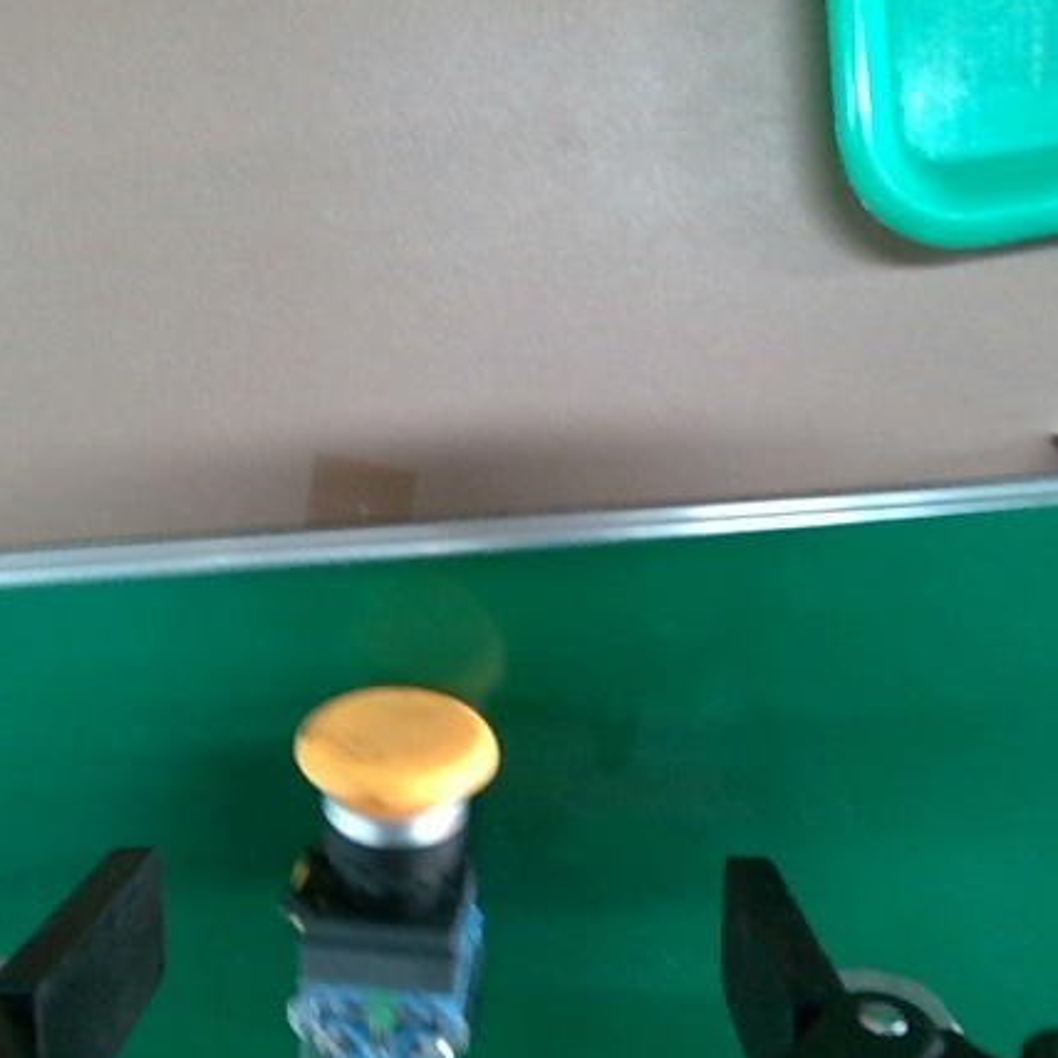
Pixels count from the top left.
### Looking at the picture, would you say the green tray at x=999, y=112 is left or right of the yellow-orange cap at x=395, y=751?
right

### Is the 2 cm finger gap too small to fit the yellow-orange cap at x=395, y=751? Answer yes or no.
yes

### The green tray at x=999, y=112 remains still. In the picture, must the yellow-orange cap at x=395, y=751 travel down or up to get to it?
up

